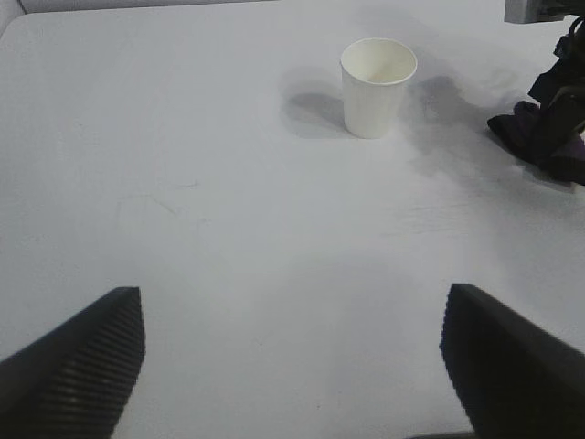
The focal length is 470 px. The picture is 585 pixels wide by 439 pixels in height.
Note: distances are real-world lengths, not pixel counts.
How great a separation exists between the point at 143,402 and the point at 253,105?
0.327 m

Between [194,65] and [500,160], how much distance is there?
0.370m

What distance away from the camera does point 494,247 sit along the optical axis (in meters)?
0.426

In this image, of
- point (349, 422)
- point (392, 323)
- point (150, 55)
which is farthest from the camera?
point (150, 55)

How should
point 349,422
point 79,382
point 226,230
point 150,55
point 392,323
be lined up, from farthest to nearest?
point 150,55, point 226,230, point 392,323, point 349,422, point 79,382

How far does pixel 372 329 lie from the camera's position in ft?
1.257

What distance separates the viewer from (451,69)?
56.9 centimetres

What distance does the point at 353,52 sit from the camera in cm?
47.7

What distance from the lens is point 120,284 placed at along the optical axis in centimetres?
41.0

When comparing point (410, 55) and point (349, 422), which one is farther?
point (410, 55)

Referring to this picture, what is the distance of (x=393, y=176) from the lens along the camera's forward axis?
0.474 m

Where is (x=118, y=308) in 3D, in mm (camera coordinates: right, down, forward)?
(-40, 23, 106)

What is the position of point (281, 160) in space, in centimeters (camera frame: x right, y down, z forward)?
(-1.8, -4.9, 49.0)

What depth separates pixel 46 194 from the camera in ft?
1.537

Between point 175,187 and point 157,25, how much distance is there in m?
0.281

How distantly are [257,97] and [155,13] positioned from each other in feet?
0.739

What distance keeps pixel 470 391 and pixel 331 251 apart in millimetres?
317

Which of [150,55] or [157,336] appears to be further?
[150,55]

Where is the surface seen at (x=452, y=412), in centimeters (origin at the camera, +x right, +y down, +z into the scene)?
(11.2, 14.9, 34.6)

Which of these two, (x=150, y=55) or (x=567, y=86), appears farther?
(x=150, y=55)

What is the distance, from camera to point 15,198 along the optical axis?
1.529 feet

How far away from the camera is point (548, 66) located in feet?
1.867

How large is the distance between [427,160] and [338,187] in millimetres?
99
